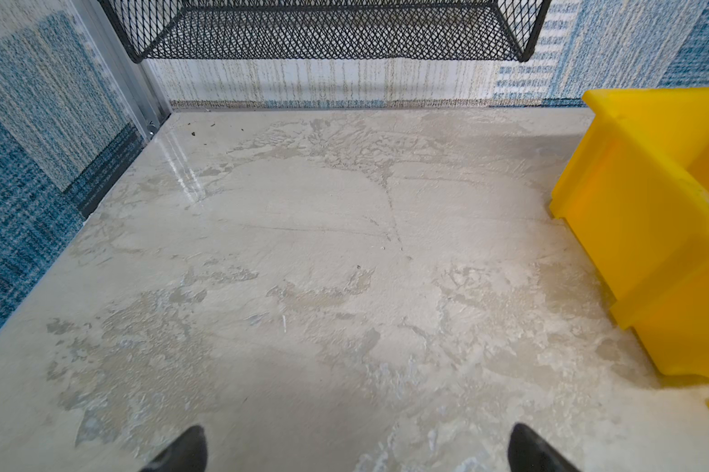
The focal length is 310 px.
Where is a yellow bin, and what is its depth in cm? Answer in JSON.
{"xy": [645, 226], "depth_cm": 16.4}
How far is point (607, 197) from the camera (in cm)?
19.1
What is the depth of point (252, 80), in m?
0.386
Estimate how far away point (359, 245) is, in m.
0.234
